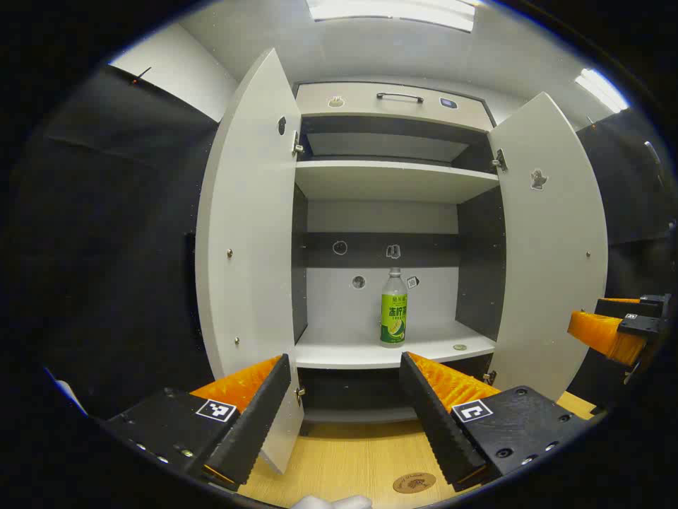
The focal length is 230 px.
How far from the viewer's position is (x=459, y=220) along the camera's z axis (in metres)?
0.666

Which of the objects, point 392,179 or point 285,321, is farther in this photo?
point 392,179

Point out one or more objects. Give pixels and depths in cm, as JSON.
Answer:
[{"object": "cabinet", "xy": [390, 181], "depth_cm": 50.8}, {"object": "bottle", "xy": [393, 310], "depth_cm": 50.5}]

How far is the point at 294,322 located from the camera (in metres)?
0.503

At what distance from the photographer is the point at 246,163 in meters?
0.227

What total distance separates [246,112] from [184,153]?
90.5 centimetres

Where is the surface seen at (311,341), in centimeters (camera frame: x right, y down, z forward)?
(-7.3, 25.4, 53.7)

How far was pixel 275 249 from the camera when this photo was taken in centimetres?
33.5

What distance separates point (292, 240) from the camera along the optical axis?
1.648ft

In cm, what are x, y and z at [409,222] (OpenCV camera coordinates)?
(22.2, -11.5, 67.5)

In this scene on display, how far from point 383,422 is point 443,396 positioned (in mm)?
489

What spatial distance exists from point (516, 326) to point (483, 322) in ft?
0.506

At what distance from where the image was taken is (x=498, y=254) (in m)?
0.447

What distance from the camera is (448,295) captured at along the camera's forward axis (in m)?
0.665

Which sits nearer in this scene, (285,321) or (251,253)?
(251,253)

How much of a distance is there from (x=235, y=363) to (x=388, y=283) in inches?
16.02

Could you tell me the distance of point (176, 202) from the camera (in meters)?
0.771

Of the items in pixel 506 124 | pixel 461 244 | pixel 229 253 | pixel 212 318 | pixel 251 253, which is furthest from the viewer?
pixel 461 244
